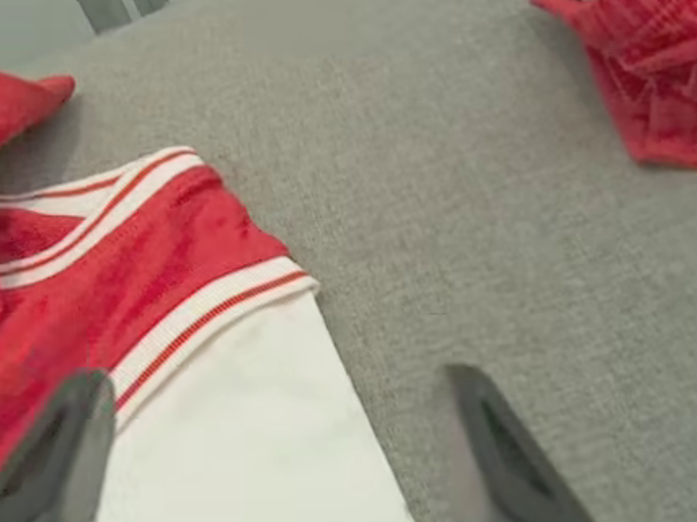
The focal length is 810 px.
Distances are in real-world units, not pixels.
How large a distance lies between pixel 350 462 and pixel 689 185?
0.121 m

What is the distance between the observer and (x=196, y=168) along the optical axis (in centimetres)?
27.1

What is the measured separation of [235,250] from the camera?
9.56 inches

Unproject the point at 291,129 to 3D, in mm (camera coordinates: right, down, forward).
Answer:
(-21, -47, 297)

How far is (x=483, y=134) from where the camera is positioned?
0.880ft

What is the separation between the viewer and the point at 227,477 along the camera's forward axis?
0.638 ft

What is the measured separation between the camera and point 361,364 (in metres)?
0.214

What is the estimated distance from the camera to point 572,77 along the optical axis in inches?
10.96

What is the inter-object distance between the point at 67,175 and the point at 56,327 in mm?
109

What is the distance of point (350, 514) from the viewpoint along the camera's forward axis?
0.602ft

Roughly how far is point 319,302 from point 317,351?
2.3 cm

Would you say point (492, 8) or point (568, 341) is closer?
point (568, 341)

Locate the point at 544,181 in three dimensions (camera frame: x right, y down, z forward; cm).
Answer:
(5.6, -2.2, 24.6)

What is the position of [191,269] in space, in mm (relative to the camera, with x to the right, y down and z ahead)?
(-47, 3, 239)

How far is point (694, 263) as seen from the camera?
214mm

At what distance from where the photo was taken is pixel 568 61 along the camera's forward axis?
11.25 inches

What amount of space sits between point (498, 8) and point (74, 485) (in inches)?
11.05

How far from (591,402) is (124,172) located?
0.598 ft

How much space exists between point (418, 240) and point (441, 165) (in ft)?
0.109

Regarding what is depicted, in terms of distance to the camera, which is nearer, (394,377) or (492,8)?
(394,377)

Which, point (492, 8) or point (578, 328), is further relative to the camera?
point (492, 8)
